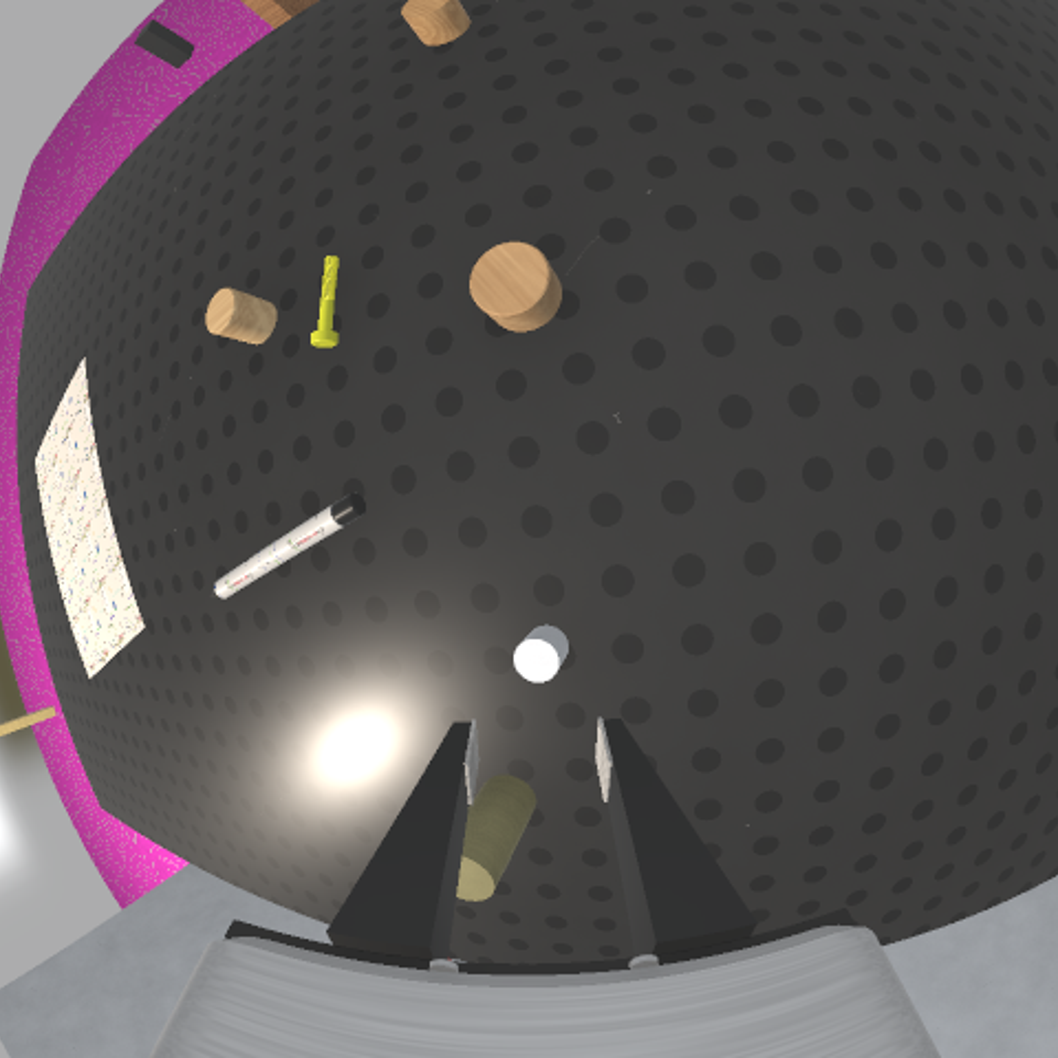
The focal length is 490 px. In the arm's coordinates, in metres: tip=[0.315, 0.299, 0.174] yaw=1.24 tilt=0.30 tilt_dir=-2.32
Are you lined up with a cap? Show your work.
Cap: at (541, 653)
Going straight down, the gripper lands at: (580, 659)
Error right in the picture: about -0.013 m
Error up in the picture: about 0.010 m
Picture right, in the arm's axes = (cos(yaw), sin(yaw)) = (cos(1.24), sin(1.24)) = (0.325, 0.946)
Picture up, in the arm's axes = (-sin(yaw), cos(yaw)) = (-0.946, 0.325)
Move = error right * picture right + error up * picture up = -0.013 * (0.325, 0.946) + 0.010 * (-0.946, 0.325) = (-0.014, -0.009) m
Target = tip + move = (0.315, 0.299) + (-0.014, -0.009) = (0.301, 0.290) m
Length of the move = sqrt((-0.014)^2 + (-0.009)^2) = 0.017 m
Lined up (within 0.02 m)? 0.017 < 0.02, so yes
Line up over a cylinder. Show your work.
Cylinder: at (492, 834)
Going straight down, the gripper lands at: (580, 659)
Error right in the picture: about -0.029 m
Error up in the picture: about -0.072 m
Picture right, in the arm's axes = (cos(yaw), sin(yaw)) = (cos(1.24), sin(1.24)) = (0.325, 0.946)
Picture up, in the arm's axes = (-sin(yaw), cos(yaw)) = (-0.946, 0.325)
Move = error right * picture right + error up * picture up = -0.029 * (0.325, 0.946) + (-0.072) * (-0.946, 0.325) = (0.059, -0.051) m
Target = tip + move = (0.315, 0.299) + (0.059, -0.051) = (0.374, 0.248) m
Length of the move = sqrt(0.059^2 + (-0.051)^2) = 0.078 m
Lined up before moving (within 0.02 m)? 0.078 >= 0.02, so no
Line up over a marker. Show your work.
Marker: at (292, 543)
Going straight down, the gripper lands at: (580, 659)
Error right in the picture: about -0.154 m
Error up in the picture: about 0.054 m
Picture right, in the arm's axes = (cos(yaw), sin(yaw)) = (cos(1.24), sin(1.24)) = (0.325, 0.946)
Picture up, in the arm's axes = (-sin(yaw), cos(yaw)) = (-0.946, 0.325)
Move = error right * picture right + error up * picture up = -0.154 * (0.325, 0.946) + 0.054 * (-0.946, 0.325) = (-0.101, -0.128) m
Target = tip + move = (0.315, 0.299) + (-0.101, -0.128) = (0.214, 0.171) m
Length of the move = sqrt((-0.101)^2 + (-0.128)^2) = 0.163 m
Lined up before moving (within 0.02 m)? 0.163 >= 0.02, so no
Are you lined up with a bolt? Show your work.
Bolt: at (327, 307)
Going straight down, the gripper lands at: (580, 659)
Error right in the picture: about -0.130 m
Error up in the picture: about 0.181 m
Picture right, in the arm's axes = (cos(yaw), sin(yaw)) = (cos(1.24), sin(1.24)) = (0.325, 0.946)
Picture up, in the arm's axes = (-sin(yaw), cos(yaw)) = (-0.946, 0.325)
Move = error right * picture right + error up * picture up = -0.130 * (0.325, 0.946) + 0.181 * (-0.946, 0.325) = (-0.213, -0.064) m
Target = tip + move = (0.315, 0.299) + (-0.213, -0.064) = (0.102, 0.235) m
Length of the move = sqrt((-0.213)^2 + (-0.064)^2) = 0.222 m
Lined up (within 0.02 m)? 0.222 >= 0.02, so no
